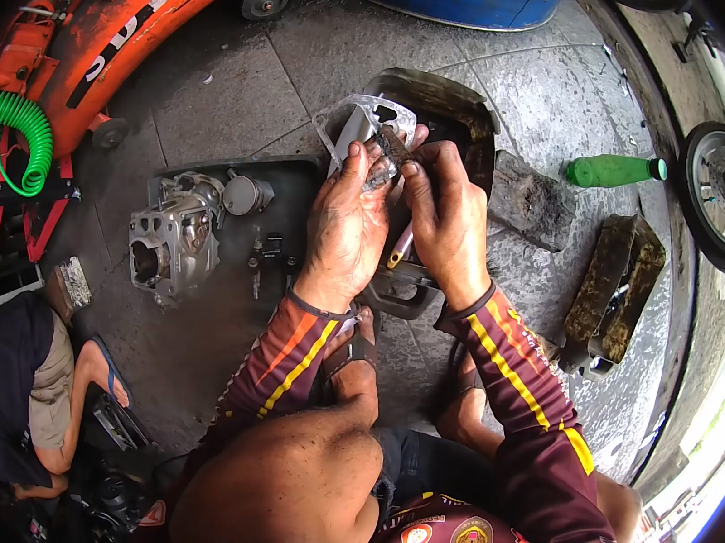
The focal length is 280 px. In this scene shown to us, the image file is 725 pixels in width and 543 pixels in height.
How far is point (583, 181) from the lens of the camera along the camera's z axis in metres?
0.351

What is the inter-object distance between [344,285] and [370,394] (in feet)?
0.862

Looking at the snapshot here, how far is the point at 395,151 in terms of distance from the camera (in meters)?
0.217

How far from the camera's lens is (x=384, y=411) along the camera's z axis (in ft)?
1.704

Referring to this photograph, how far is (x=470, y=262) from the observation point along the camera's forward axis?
218 mm

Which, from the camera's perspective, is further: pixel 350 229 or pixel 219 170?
pixel 219 170

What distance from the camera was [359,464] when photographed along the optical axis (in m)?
0.171

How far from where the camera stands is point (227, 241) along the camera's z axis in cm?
45.5

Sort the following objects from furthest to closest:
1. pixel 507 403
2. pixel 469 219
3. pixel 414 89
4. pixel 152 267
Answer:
pixel 152 267
pixel 414 89
pixel 507 403
pixel 469 219

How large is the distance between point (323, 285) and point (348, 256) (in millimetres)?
32

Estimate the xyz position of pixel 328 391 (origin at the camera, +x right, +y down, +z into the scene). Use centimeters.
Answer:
(-6.1, 21.8, 47.3)

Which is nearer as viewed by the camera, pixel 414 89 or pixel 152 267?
pixel 414 89

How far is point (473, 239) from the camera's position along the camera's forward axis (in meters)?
0.212

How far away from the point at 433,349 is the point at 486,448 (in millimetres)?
207

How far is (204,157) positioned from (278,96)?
0.175 meters

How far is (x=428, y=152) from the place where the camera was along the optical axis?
0.678 feet

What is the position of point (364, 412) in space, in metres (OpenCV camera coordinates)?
(0.003, 0.198, 0.355)

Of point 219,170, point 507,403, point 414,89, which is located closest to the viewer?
point 507,403

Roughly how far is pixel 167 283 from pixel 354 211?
0.311 m

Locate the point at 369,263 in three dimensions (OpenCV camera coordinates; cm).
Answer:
(0.6, -0.7, 24.1)

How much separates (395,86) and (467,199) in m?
0.241

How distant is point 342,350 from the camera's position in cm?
43.9
